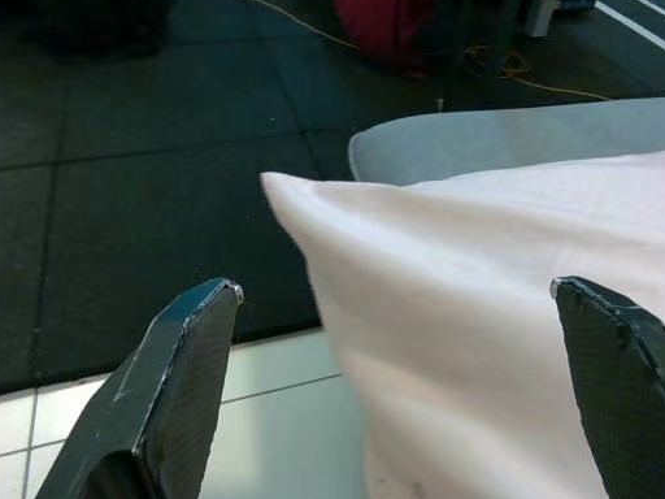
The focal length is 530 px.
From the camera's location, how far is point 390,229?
244mm

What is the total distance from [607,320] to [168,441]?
7.2 cm

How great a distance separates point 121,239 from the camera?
0.93m

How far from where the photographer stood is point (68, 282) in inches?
34.06

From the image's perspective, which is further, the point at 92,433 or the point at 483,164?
the point at 483,164

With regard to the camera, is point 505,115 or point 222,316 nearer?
point 222,316

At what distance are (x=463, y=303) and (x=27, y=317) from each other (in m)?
0.80

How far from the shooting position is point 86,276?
2.866 feet

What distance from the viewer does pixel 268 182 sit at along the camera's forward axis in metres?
0.29

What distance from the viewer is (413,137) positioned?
1.685 feet

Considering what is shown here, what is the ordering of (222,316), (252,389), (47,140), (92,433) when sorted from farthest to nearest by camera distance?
(47,140) → (252,389) → (222,316) → (92,433)

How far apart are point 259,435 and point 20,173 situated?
0.70 m

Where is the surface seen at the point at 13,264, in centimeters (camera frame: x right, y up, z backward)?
(-51.2, -2.4, -88.7)

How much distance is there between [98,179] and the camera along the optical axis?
1030 millimetres

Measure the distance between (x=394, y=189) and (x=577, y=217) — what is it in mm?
85

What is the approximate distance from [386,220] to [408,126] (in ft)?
1.00

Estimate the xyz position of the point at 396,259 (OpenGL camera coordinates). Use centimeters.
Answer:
(2.7, -0.4, -22.4)

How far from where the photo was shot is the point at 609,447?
0.09 meters

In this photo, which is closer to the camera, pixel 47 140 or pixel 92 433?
pixel 92 433

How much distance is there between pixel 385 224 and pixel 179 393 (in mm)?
179

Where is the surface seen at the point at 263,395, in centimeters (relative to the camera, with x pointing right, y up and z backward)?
(-9.7, -20.7, -76.3)

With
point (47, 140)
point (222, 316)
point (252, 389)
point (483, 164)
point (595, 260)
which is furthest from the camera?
point (47, 140)

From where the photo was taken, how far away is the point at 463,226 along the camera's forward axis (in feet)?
0.77
